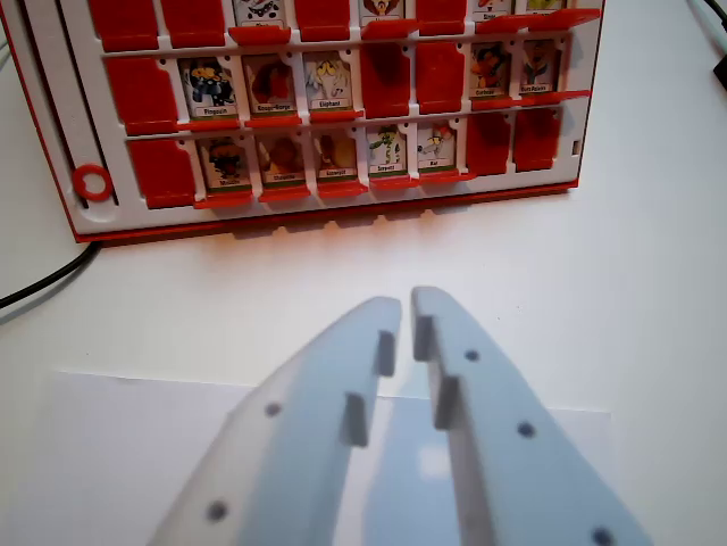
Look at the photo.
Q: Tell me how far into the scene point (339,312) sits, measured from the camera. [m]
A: Around 0.227 metres.
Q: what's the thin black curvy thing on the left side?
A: a cable
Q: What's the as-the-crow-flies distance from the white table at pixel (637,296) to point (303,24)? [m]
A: Around 0.244 metres.
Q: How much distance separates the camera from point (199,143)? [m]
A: Around 0.218 metres.
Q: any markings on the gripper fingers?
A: Yes, each finger has a row of small dark round dots that look like screw holes.
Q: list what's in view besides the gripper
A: flap-board game, white sheet of paper, black cables, white table, part of a black object
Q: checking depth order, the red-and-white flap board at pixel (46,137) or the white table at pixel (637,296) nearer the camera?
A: The red-and-white flap board.
